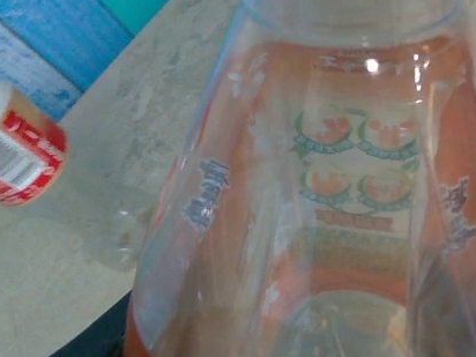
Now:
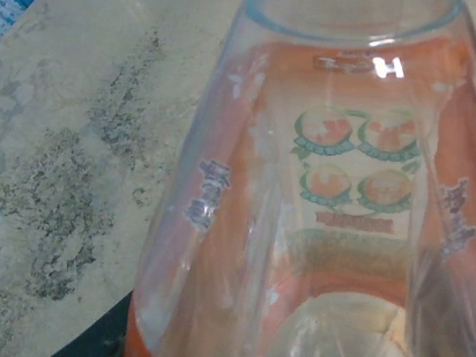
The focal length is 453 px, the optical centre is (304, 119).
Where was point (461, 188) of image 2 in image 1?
moved
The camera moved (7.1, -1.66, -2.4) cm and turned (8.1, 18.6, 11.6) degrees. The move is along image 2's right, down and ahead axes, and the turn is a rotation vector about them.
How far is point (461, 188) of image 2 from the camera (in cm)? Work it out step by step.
In image 1: it moved, so can't triangulate
Depth by eye ≈ 28.2 cm
